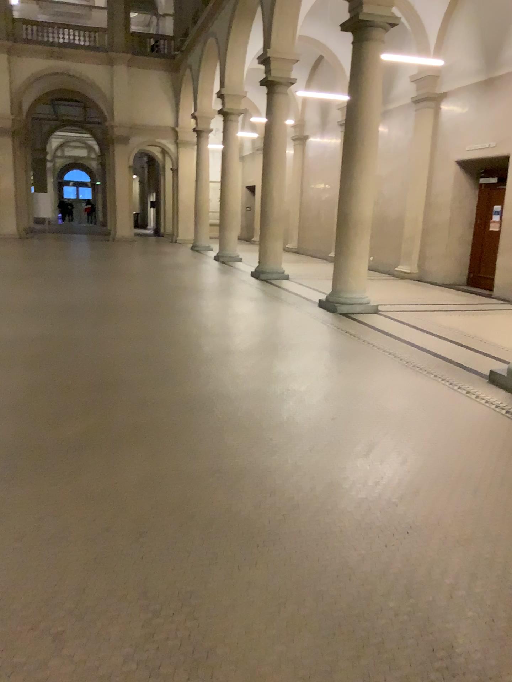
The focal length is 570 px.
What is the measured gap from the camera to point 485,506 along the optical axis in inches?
120

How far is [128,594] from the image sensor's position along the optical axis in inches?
87.8

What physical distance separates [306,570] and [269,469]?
0.98 meters

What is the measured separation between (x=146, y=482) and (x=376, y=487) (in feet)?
4.21

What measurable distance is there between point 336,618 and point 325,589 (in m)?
0.17

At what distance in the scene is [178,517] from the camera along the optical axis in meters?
2.81

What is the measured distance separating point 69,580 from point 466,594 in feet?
5.31

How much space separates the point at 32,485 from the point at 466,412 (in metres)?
3.22

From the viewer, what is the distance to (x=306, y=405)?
14.8 ft

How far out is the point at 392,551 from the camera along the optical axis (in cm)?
259

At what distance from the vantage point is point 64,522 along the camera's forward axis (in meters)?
2.71

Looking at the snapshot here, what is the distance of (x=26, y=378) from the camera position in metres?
4.78

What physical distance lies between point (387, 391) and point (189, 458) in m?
2.12

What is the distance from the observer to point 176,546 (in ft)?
8.41

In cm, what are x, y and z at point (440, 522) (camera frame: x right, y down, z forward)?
(93, 95, 286)

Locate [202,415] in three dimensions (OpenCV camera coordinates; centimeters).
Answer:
(-39, 61, 420)

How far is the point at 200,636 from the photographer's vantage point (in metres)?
2.02

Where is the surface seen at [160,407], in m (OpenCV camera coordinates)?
(-0.72, 0.56, 4.31)
